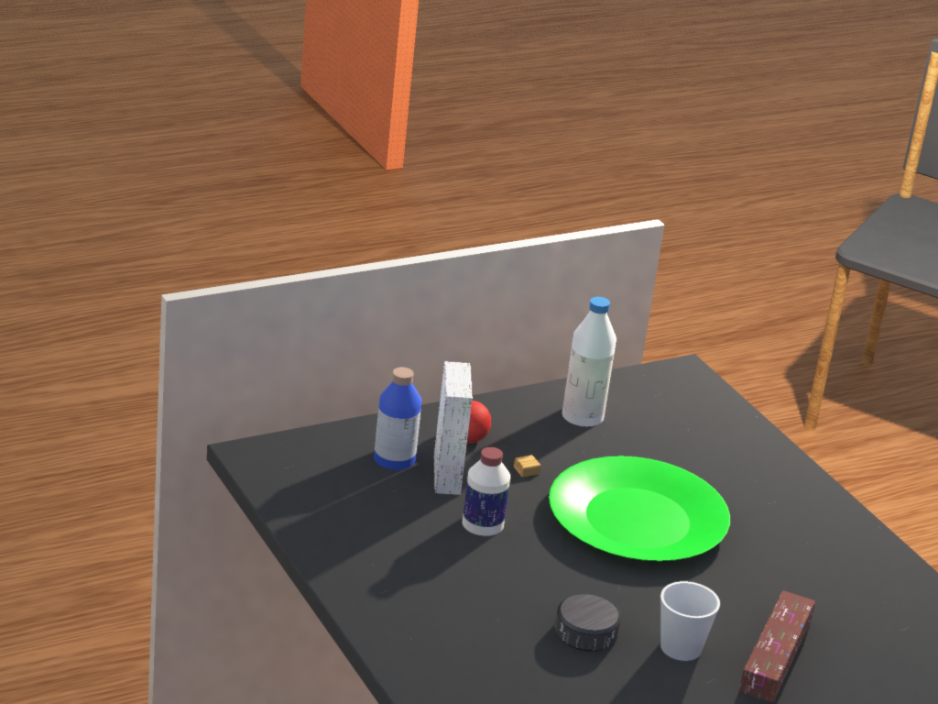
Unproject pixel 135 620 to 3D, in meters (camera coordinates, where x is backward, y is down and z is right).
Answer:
(-4.060, 0.513, -0.640)

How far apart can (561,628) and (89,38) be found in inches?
163.05

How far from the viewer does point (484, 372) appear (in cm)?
352.1

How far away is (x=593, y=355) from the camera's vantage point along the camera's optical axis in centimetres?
320.8

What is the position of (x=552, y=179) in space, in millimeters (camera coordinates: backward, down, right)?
(-5959, -486, 236)

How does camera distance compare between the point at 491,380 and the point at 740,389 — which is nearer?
the point at 491,380

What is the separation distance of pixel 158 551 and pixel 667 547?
867mm

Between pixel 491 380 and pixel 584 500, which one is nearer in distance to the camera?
pixel 584 500

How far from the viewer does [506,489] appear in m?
2.97

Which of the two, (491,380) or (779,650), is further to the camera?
(491,380)

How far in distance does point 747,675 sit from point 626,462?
0.51 metres

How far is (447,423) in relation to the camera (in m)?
3.01

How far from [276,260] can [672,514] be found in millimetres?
2470

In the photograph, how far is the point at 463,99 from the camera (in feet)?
20.93

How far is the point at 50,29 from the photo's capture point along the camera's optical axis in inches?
256.71

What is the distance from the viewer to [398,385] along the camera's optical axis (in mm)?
3064

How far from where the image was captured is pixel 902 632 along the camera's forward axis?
2.89 metres
